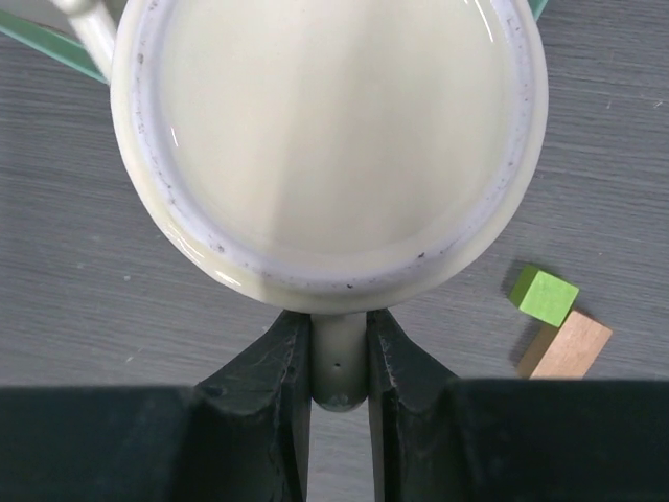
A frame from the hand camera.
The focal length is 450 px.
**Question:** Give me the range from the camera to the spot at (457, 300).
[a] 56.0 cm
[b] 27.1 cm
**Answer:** b

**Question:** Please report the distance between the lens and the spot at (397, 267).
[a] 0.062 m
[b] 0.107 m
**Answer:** b

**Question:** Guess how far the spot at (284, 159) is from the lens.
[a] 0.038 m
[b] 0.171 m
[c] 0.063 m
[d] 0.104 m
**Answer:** d

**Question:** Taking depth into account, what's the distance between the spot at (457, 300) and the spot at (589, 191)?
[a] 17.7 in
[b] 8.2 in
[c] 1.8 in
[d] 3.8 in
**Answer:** d

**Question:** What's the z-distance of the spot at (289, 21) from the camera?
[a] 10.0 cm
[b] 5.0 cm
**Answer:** a

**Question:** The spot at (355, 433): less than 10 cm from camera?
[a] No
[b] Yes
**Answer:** a

